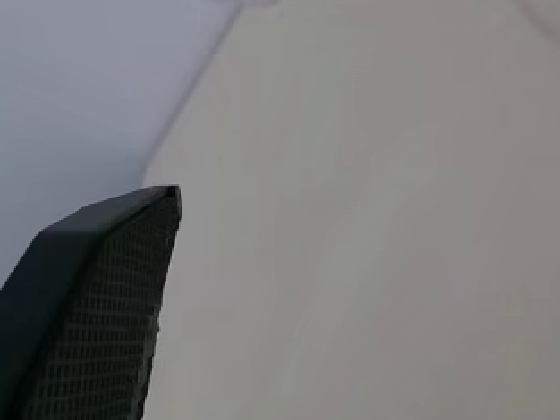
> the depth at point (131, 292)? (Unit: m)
Estimated at 0.084 metres.
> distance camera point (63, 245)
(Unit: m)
That's 0.076 metres.
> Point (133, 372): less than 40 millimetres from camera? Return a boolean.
False
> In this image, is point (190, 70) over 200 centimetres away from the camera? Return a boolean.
False
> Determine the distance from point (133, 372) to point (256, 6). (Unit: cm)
Estimated: 58.2 centimetres.
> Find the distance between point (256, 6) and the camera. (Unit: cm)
The camera is 62.9 centimetres from point (256, 6).
